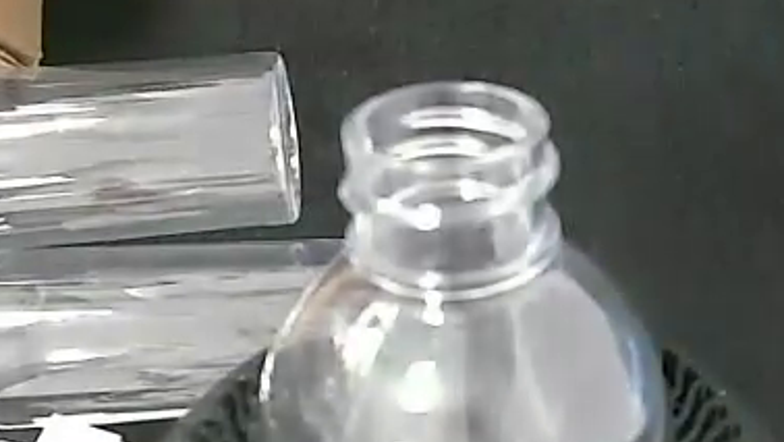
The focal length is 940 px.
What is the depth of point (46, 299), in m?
0.21
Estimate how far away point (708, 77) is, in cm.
26.7
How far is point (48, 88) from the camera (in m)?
0.22
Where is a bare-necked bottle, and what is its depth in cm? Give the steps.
Position in the image: (108, 152)
Endpoints: (73, 69), (85, 241)
Apparent size = sqrt((85 - 73)^2 + (241 - 69)^2) = 172 px
True size: about 4.0 cm
Depth = focal length * true size / apparent size = 940 * 4.0 / 172 = 21.9 cm
